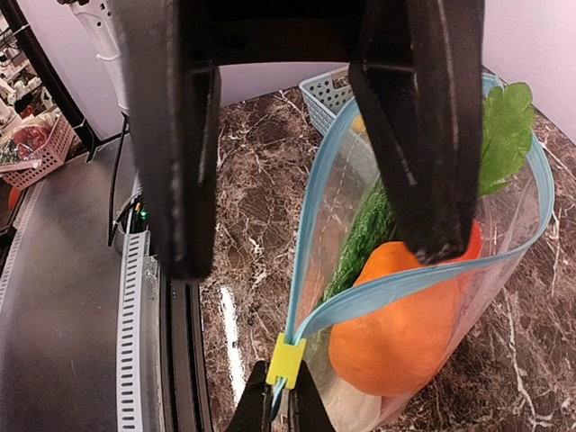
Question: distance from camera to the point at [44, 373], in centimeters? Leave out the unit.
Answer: 33.0

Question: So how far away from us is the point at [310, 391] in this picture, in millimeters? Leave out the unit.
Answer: 72

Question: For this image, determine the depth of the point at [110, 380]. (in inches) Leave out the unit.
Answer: 12.4

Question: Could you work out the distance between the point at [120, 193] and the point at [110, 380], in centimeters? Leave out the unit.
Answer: 34.7

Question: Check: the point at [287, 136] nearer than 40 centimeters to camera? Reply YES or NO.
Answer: NO

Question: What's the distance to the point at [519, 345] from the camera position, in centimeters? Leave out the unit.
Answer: 24.8

